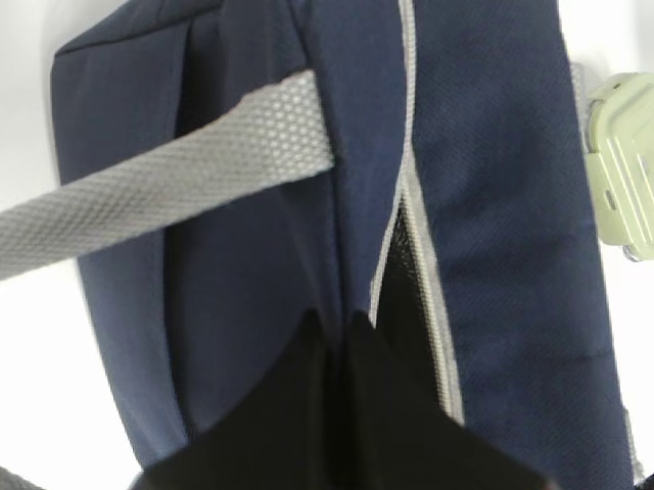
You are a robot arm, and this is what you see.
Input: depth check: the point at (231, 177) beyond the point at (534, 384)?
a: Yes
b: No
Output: b
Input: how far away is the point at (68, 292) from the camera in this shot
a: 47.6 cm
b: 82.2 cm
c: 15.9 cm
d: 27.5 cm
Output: d
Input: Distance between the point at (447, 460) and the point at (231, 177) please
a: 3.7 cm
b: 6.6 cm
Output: b
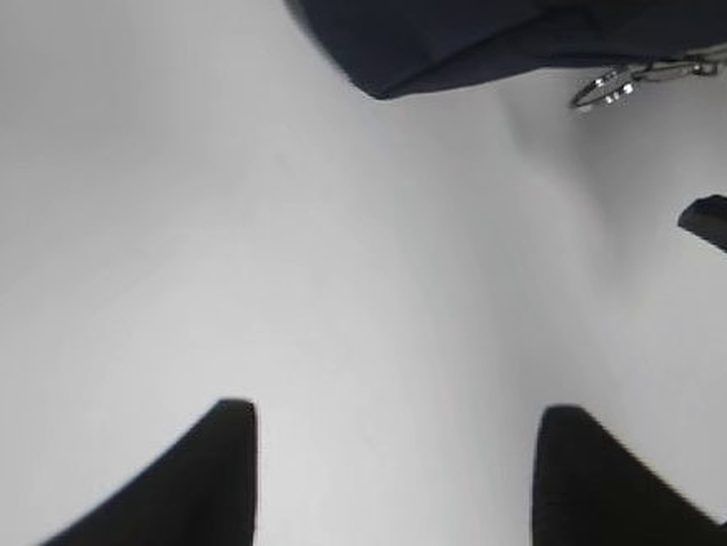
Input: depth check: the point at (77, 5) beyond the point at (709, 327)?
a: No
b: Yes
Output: a
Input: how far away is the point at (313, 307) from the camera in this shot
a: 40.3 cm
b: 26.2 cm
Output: b
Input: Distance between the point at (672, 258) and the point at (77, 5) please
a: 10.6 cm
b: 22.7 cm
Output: b
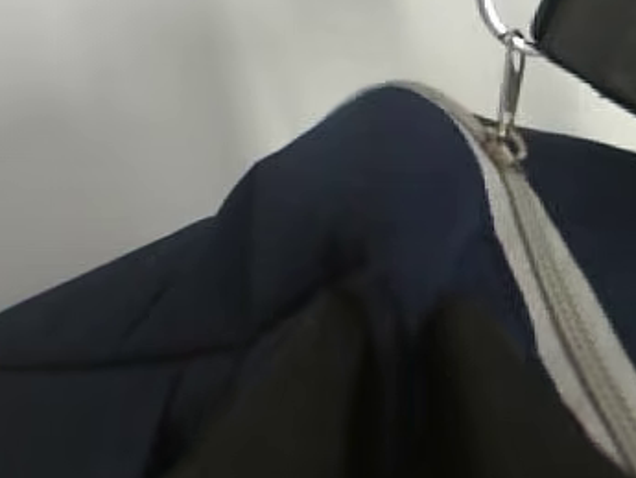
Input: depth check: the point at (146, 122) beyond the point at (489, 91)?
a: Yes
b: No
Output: b
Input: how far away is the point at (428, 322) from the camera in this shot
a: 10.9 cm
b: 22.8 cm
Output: a
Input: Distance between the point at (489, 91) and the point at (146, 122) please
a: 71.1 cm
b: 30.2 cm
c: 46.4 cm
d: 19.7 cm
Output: d
